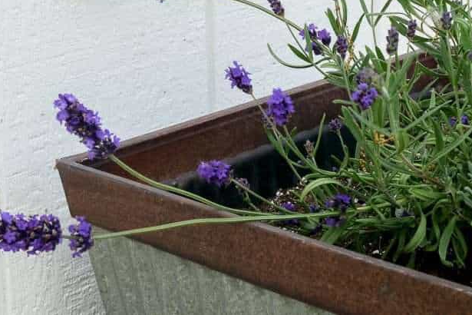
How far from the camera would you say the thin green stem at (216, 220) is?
78.0 centimeters

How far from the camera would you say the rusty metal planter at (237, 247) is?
78.8 centimeters

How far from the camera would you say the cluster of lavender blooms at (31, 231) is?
77.9 centimeters

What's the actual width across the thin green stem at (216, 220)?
0.2 centimeters

